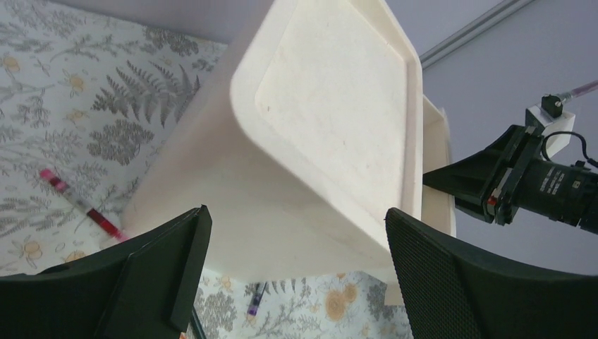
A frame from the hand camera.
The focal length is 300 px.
Of the spot at <427, 124> and the spot at <216, 141>, the more remote from the camera is the spot at <427, 124>.
Between the spot at <216, 141> and the spot at <243, 288>, the distance is 29.2 cm.
In this image, the depth of the spot at <255, 61> is roughly 17.3 cm.
Looking through the camera, the spot at <252, 262> is about 32.2 cm away.
The range from the camera to the spot at <193, 236> is 12.6 cm.
The range from the camera to the spot at <374, 320> is 52.8 cm.
From the viewpoint of this photo, the spot at <243, 288> is 40.4 cm away.
As the crow flies, the spot at <255, 61> to the spot at <427, 124> is 32.6 cm.
